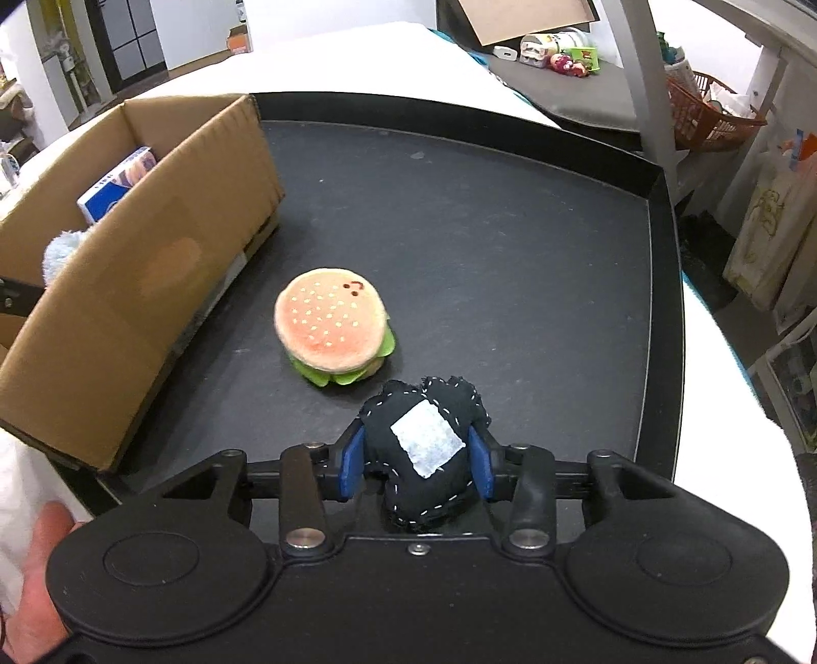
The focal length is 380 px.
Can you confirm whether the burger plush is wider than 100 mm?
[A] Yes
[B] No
[B] No
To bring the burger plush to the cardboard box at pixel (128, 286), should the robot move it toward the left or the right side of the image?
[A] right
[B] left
[B] left
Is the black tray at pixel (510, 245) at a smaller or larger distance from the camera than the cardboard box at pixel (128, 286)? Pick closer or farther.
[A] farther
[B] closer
[A] farther
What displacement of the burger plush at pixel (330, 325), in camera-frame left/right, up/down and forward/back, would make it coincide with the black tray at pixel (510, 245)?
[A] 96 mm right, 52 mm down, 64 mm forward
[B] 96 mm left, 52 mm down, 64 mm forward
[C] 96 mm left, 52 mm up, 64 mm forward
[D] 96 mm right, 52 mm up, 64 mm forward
[D] 96 mm right, 52 mm up, 64 mm forward
